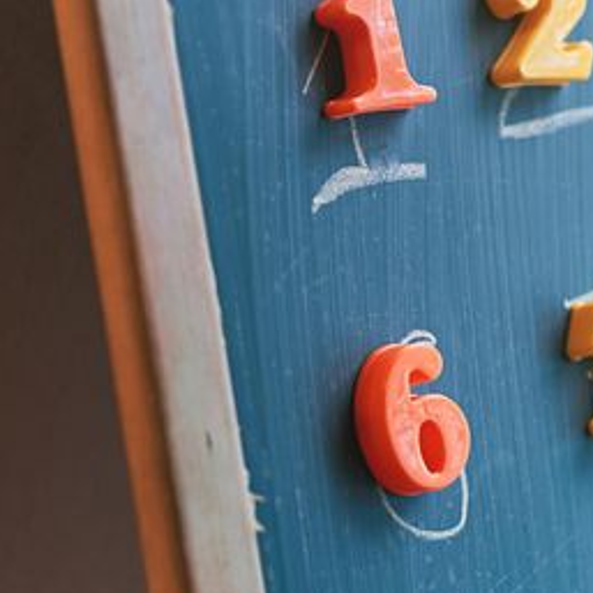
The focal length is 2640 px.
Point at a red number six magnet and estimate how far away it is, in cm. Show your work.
Pixel: (409, 421)
Opposite edges: (388, 347), (428, 490)
Span in the image = √((428 - 388)² + (490 - 347)²) = 148 px
Physical span ≈ 3.4 cm
Depth = focal length × physical span / span in the image = 2640 × 3.4 / 148 = 60.6 cm
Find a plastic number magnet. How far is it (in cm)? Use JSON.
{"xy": [370, 47], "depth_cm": 60.8}
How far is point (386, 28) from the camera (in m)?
0.616
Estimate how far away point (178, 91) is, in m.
0.574
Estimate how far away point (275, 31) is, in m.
0.601
